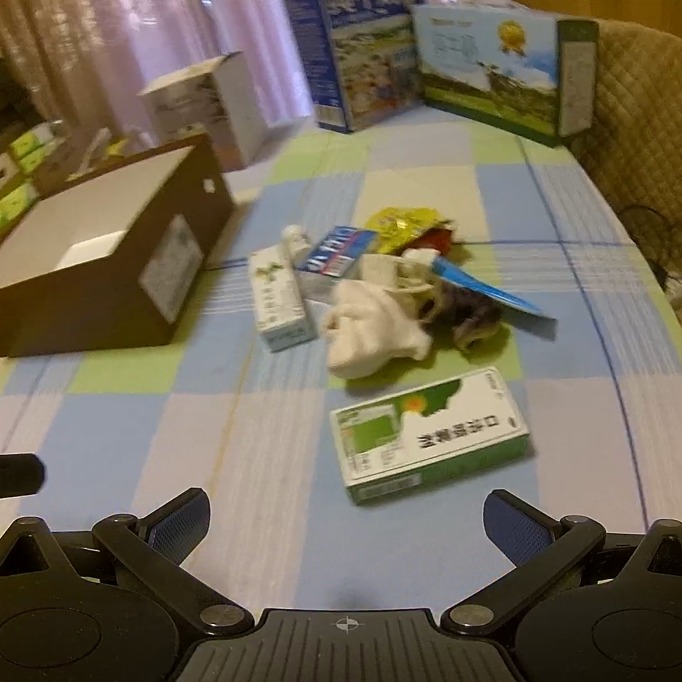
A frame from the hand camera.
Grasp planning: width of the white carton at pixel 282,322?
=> ~0.039 metres
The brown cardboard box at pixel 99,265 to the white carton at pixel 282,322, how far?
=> ~0.161 metres
